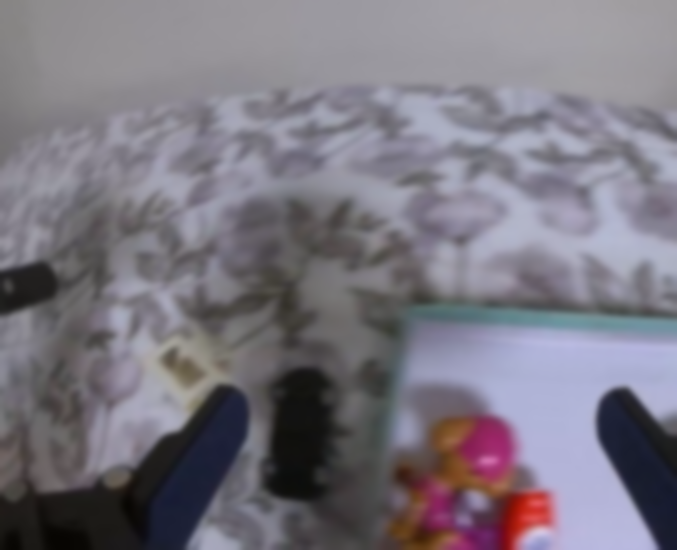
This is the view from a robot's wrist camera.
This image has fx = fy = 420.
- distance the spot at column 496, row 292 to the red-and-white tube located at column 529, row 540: 14.7cm
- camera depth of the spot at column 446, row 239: 27.1cm
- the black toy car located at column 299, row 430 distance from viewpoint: 21.1cm
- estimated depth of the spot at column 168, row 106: 48.6cm
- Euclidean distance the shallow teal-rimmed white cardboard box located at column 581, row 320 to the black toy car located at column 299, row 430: 16.0cm
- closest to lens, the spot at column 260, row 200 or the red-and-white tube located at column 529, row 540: the red-and-white tube located at column 529, row 540
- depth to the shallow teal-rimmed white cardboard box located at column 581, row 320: 19.5cm
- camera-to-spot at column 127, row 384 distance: 28.5cm
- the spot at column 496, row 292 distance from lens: 24.3cm
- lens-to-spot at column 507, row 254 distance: 25.3cm
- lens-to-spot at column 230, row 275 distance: 30.6cm
